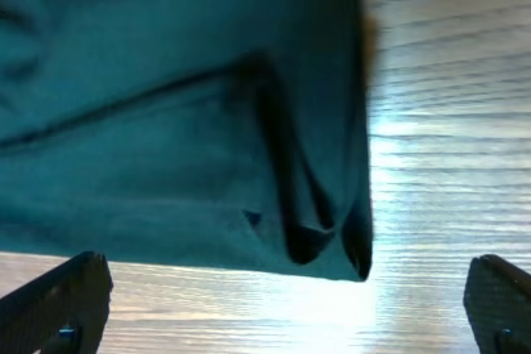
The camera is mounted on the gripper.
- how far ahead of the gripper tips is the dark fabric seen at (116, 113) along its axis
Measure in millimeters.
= 103
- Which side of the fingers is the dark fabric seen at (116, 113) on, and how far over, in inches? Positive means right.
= -3
